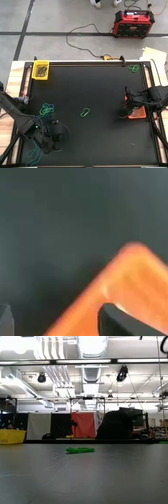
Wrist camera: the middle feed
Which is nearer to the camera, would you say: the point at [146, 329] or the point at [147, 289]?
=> point at [146, 329]
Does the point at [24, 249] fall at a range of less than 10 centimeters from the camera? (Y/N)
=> N
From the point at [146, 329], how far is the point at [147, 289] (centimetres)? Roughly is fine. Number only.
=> 15
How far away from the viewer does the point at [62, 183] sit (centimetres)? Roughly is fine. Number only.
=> 24
